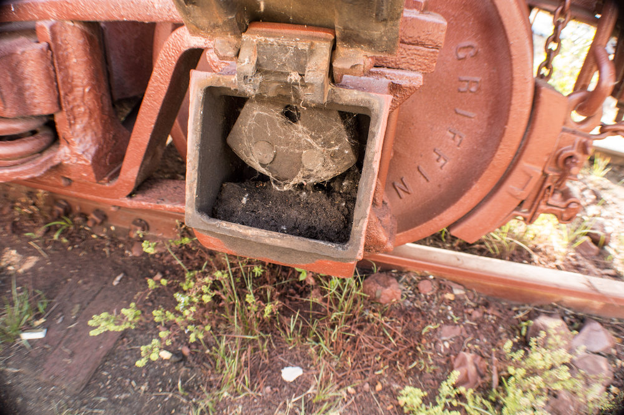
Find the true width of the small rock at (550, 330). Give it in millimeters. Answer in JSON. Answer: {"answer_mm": 94}
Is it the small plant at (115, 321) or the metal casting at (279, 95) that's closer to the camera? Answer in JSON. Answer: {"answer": "metal casting"}
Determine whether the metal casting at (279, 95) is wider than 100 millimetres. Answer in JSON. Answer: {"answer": true}
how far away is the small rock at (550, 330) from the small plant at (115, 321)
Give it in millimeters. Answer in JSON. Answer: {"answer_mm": 941}
